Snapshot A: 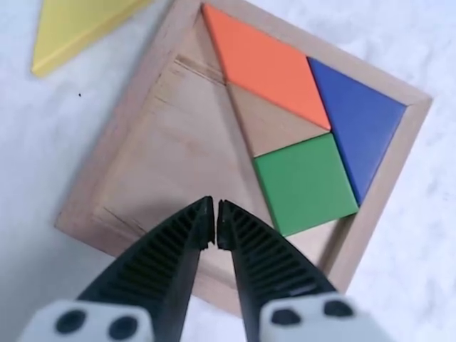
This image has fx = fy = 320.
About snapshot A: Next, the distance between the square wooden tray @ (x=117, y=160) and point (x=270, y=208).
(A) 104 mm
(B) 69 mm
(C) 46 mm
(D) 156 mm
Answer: B
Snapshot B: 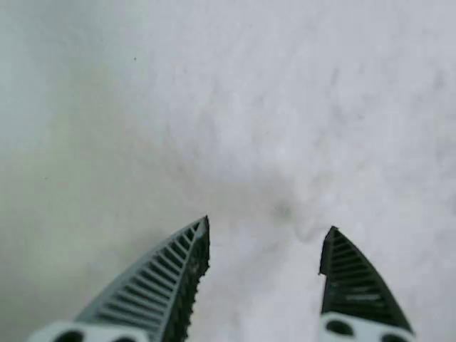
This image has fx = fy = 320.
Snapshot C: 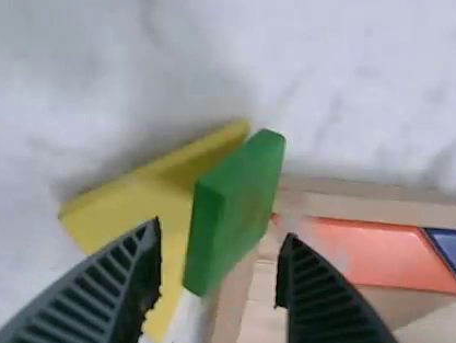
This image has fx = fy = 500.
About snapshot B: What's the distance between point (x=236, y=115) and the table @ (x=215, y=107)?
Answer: 10 mm
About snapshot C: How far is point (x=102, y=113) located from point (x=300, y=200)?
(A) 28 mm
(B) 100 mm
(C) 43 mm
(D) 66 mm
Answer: D
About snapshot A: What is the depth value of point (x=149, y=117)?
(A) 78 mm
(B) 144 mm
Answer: B
